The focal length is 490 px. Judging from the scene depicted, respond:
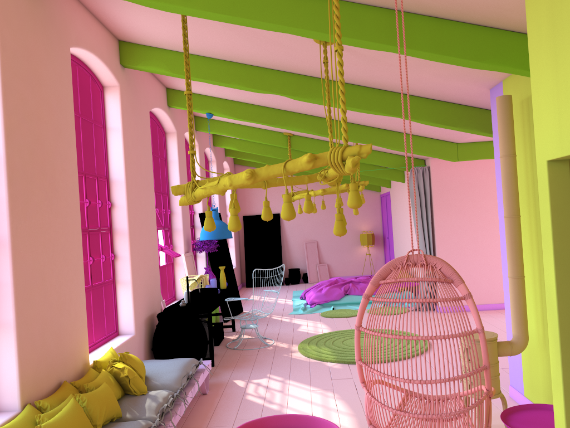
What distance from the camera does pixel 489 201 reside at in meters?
9.27

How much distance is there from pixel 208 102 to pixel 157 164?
1255 millimetres

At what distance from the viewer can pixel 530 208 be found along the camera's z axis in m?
4.25

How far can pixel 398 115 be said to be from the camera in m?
5.65

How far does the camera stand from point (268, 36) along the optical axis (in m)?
4.70

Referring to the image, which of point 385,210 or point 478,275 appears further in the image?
point 385,210

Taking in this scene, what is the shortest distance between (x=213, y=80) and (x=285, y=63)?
2.97ft

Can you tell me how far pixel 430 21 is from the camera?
3.63 meters

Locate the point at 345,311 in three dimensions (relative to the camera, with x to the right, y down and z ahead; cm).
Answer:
(122, 184, 990)

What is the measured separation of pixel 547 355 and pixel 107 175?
4.81 meters

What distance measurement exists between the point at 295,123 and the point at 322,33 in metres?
4.06

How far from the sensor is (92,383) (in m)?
3.88

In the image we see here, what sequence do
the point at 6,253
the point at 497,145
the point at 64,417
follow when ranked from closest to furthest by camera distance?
the point at 64,417 < the point at 6,253 < the point at 497,145

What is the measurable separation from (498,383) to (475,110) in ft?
10.00

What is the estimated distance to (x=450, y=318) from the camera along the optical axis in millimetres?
8757

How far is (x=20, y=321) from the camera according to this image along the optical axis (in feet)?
11.2

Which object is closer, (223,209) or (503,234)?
(503,234)

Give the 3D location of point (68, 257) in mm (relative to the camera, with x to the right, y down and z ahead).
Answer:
(-1838, 322, 4185)

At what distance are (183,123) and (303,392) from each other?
17.7 ft

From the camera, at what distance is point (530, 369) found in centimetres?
445

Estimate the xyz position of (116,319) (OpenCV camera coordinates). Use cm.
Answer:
(-194, 115, 568)

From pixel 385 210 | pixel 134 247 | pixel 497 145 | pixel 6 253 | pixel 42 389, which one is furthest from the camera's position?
pixel 385 210

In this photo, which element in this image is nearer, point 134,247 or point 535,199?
point 535,199
